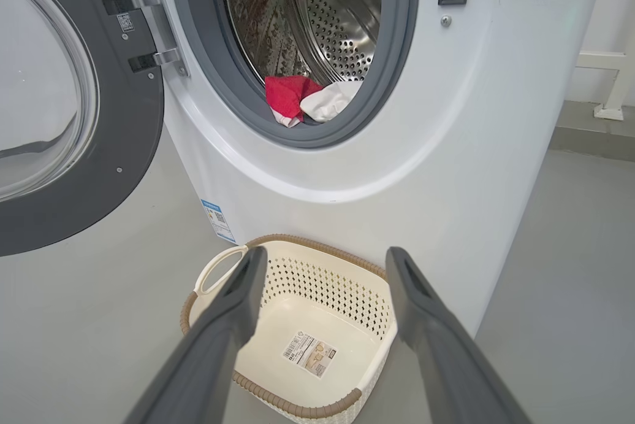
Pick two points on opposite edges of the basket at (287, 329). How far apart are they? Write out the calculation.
Real size: about 22.7 cm
Edges: (253, 394), (331, 247)
Size in the image = sqrt((331 - 253)^2 + (394 - 247)^2) = 166 px
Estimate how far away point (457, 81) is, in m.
0.26
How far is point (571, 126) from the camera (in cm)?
81.5
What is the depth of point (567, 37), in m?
0.19
